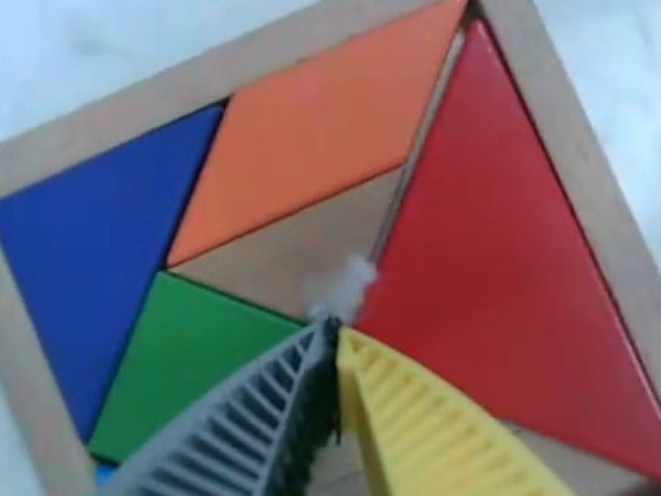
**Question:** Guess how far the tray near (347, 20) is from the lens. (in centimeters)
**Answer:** 12.9 centimeters.

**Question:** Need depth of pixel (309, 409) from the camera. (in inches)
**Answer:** 4.3 inches.

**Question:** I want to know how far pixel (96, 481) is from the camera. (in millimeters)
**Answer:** 132 millimeters.

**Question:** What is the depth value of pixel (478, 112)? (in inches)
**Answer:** 5.0 inches.

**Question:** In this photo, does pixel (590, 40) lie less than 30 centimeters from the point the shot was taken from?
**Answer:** Yes.

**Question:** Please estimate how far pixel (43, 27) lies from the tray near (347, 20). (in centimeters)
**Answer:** 6.3 centimeters.

